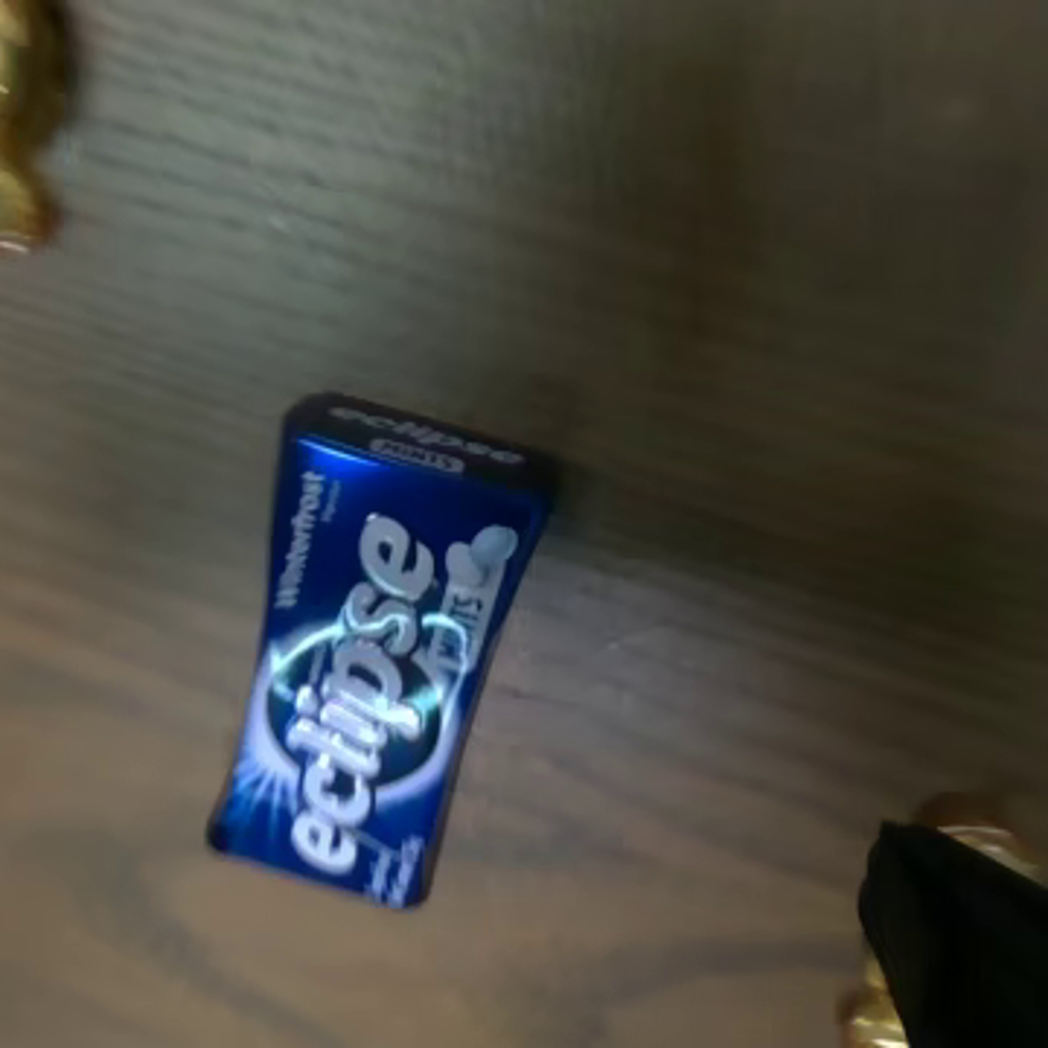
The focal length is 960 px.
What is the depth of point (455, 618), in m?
0.149
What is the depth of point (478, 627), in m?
0.149
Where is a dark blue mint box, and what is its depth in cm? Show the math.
Pixel: (414, 499)
Edges: (267, 619), (481, 684)
Size in pixels = √((481 − 267)² + (684 − 619)²) = 224 px
True size ≈ 3.6 cm
Depth = focal length × true size / size in pixels = 960 × 3.6 / 224 = 15.4 cm
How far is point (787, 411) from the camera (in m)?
0.143
